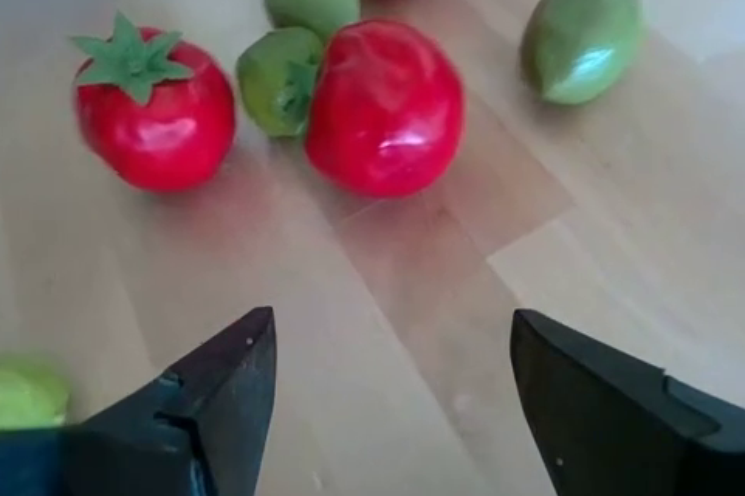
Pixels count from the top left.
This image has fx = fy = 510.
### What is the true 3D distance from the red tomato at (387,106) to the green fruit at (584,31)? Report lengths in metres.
0.096 metres

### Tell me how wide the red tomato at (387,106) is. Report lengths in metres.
0.057 metres

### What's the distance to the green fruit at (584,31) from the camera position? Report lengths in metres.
0.208 metres

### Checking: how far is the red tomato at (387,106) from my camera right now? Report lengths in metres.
0.181 metres

